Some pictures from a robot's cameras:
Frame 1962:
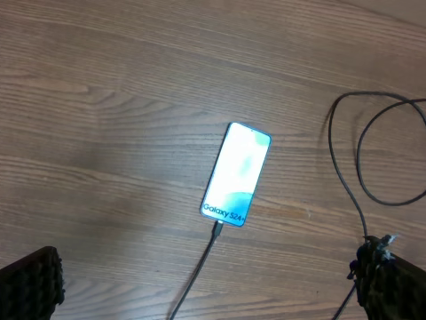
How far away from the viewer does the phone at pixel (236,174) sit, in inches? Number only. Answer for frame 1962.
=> 18.4
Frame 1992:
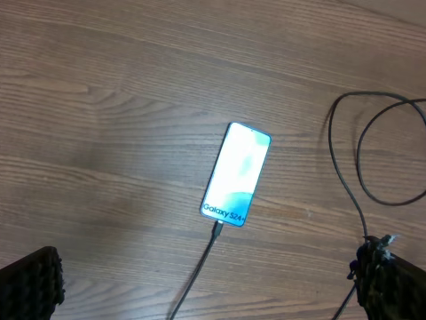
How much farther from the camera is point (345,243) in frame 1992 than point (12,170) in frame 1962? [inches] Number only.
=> 4.8
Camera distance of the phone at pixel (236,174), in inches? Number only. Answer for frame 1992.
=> 18.4
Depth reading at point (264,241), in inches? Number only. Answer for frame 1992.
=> 19.0
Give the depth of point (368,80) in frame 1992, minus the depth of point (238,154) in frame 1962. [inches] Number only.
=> 2.9
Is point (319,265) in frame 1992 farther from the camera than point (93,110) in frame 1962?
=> Yes
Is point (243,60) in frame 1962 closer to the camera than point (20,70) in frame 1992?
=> No
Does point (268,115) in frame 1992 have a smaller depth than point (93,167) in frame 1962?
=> No
